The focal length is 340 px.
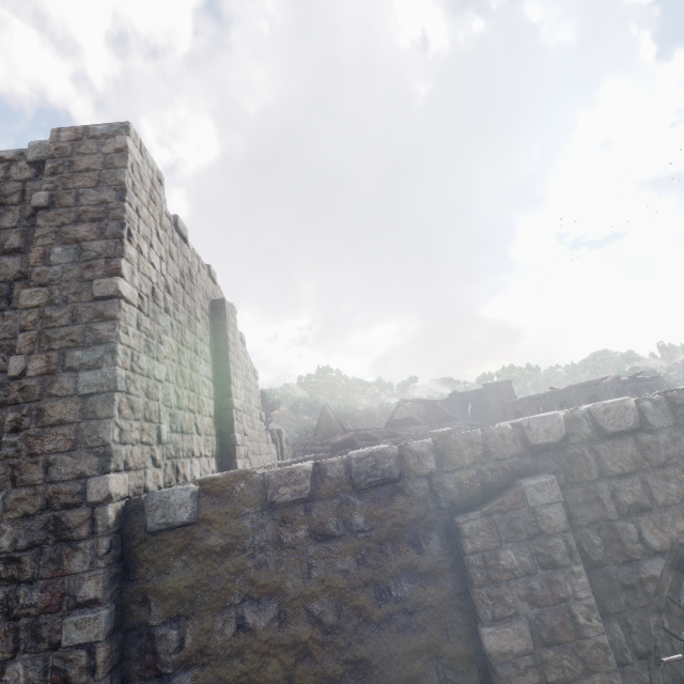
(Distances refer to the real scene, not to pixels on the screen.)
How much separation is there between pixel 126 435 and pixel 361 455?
10.2 feet

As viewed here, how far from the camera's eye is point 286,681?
3.77 m

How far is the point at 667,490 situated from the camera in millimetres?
4484

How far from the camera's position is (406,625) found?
3.97 metres

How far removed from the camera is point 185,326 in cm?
783

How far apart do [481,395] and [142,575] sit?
5087 centimetres

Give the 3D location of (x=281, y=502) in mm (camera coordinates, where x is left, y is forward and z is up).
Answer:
(752, 4258, -2003)

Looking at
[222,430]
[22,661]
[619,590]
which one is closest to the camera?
[22,661]

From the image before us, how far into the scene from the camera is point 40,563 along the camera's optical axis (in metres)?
3.76

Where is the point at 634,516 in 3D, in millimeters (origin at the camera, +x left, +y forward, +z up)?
(-3743, 4379, -2237)

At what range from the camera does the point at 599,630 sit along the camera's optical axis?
373 cm

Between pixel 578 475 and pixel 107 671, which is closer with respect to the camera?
pixel 107 671

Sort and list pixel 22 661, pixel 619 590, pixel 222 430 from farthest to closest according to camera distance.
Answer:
pixel 222 430
pixel 619 590
pixel 22 661

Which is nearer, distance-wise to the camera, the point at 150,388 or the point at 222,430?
the point at 150,388

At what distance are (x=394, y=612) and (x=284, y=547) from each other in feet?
4.87

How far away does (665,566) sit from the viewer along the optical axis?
4.20 metres

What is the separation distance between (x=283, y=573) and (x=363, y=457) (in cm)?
164

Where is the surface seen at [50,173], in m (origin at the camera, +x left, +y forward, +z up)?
(4.62, 5.42, 2.67)

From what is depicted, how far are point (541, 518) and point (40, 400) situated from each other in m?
6.32

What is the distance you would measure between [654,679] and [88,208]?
31.4ft

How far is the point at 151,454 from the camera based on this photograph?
5.03m

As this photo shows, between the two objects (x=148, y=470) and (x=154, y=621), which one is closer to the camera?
(x=154, y=621)

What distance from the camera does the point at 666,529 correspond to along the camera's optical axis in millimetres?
4340
